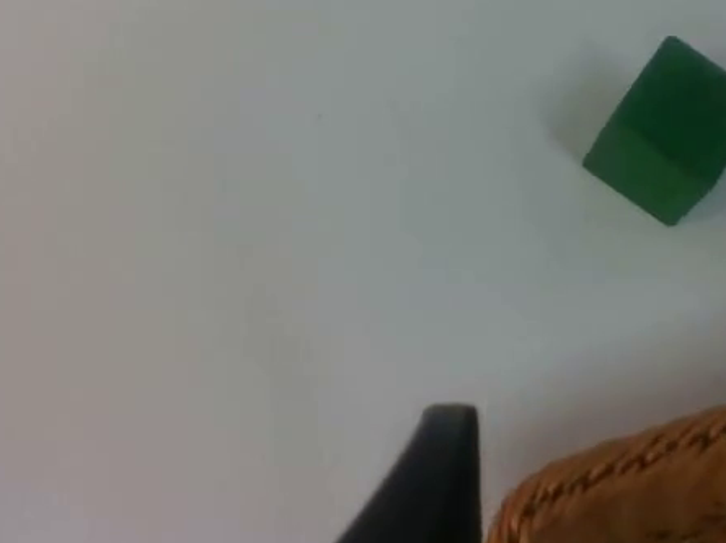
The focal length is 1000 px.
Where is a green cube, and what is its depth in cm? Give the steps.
Pixel: (687, 113)
Endpoints: (630, 198), (719, 67)
Span in the image = √((719 − 630)² + (198 − 67)²) = 158 px
True span ≈ 6.5 cm
Depth = focal length × true span / span in the image = 1000 × 6.5 / 158 = 41.1 cm
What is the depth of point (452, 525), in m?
0.089
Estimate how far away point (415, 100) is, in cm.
43.1
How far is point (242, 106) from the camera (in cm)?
41.5
